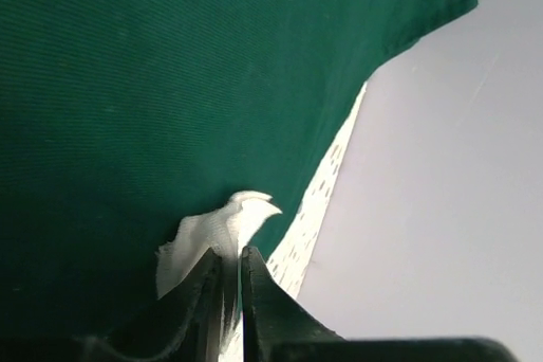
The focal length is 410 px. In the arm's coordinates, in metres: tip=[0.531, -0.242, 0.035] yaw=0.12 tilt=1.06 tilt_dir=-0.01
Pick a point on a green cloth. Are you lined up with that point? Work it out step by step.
Green cloth: pixel (114, 78)
Spot straight below the gripper: (198, 237)
Offset right in the image ≈ -0.012 m
Offset up in the image ≈ 0.082 m
Image right, in the arm's axes = (cos(yaw), sin(yaw)) = (cos(0.12), sin(0.12)) = (0.993, 0.120)
Image up, in the arm's axes = (-sin(yaw), cos(yaw)) = (-0.120, 0.993)
Move = offset right × image right + offset up × image up = -0.012 × (0.993, 0.120) + 0.082 × (-0.120, 0.993) = (-0.022, 0.080) m
New position = tip + move = (0.531, -0.242) + (-0.022, 0.080) = (0.509, -0.162) m
Length of the move = √((-0.022)² + 0.080²) = 0.083 m
Lined up (within 0.02 m)? 0.083 ≥ 0.02, so no
